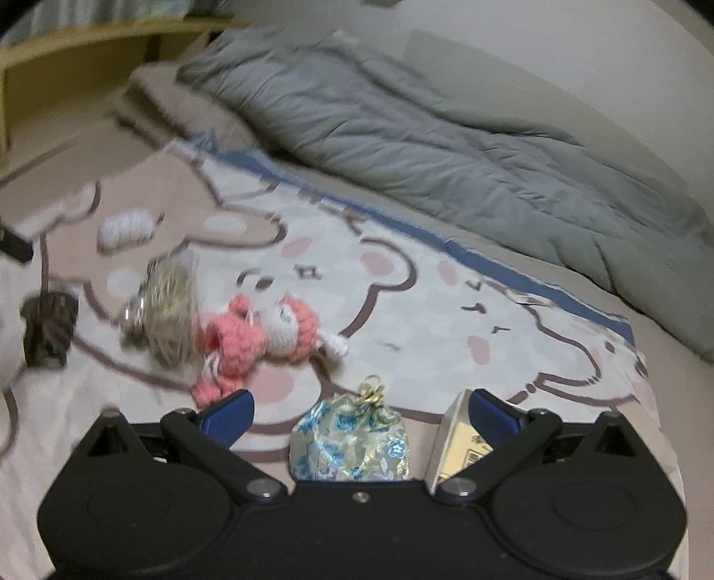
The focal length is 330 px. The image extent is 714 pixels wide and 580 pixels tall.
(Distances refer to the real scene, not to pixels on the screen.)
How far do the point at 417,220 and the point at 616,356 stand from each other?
1.386 ft

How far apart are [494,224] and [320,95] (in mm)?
462

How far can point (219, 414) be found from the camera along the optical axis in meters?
0.10

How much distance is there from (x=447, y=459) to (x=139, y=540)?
234mm

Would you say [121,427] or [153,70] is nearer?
[121,427]

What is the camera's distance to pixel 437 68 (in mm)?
879

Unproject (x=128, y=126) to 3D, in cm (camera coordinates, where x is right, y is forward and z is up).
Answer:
(-61.6, 60.4, 48.0)

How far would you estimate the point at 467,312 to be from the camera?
16.03 inches

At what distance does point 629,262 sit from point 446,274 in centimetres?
49.9

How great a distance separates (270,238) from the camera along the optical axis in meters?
0.42

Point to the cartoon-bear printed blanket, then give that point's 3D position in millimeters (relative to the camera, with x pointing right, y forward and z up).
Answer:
(400,304), at (43, 388, 7)

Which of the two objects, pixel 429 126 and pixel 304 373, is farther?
pixel 429 126

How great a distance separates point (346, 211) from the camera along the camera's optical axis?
487mm

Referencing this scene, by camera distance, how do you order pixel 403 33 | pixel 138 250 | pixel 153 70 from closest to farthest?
pixel 138 250
pixel 153 70
pixel 403 33

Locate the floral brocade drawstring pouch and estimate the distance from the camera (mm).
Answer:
(350, 439), 226 mm

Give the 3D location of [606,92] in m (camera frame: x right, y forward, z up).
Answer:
(0.818, 0.707, 0.733)

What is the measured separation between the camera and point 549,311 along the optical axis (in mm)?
446

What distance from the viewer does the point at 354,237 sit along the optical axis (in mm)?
455

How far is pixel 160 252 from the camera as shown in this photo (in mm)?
359
